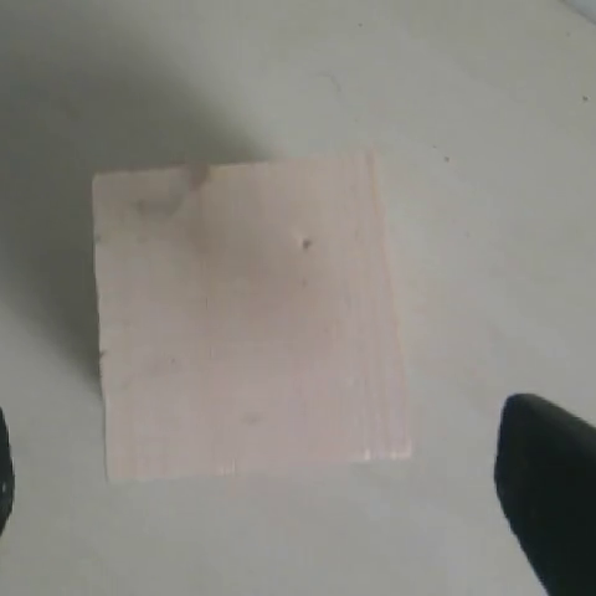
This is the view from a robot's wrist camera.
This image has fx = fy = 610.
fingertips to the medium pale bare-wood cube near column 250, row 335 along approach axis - 54 millimetres
